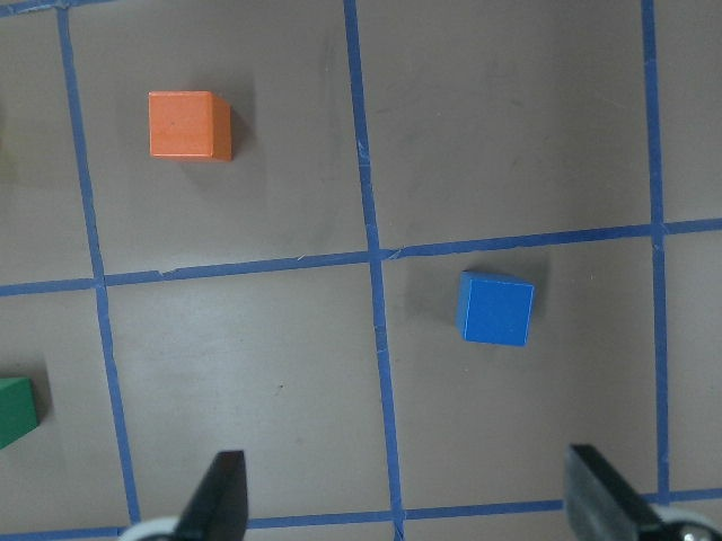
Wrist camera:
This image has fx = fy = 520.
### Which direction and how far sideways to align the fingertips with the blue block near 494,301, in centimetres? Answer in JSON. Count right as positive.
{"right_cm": 8.6}

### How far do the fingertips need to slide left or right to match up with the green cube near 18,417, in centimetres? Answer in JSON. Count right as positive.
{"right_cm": -31.7}

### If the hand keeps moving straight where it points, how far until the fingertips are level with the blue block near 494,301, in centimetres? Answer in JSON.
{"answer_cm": 23.8}

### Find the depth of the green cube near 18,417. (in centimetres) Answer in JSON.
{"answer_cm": 46.0}

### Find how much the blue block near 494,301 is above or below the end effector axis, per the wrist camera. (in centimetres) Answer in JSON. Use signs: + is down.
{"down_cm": -0.8}

